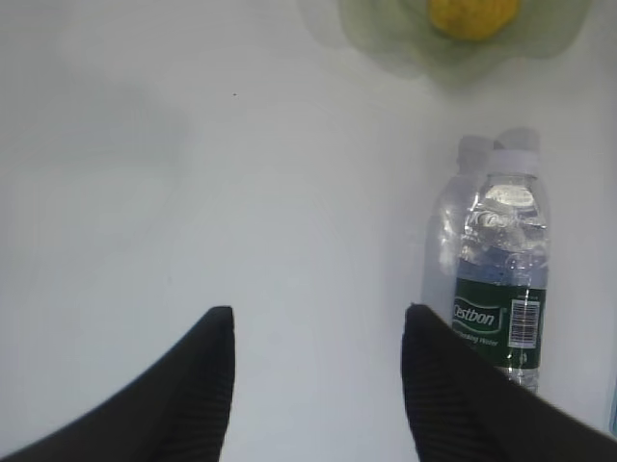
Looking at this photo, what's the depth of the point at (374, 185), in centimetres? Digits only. 38.1
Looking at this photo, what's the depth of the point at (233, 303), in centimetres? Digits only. 38.8
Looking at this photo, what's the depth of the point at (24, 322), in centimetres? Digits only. 40.4
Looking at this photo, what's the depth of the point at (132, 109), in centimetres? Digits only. 40.0
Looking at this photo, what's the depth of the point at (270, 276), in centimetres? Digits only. 38.6
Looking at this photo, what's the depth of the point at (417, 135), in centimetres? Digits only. 37.9
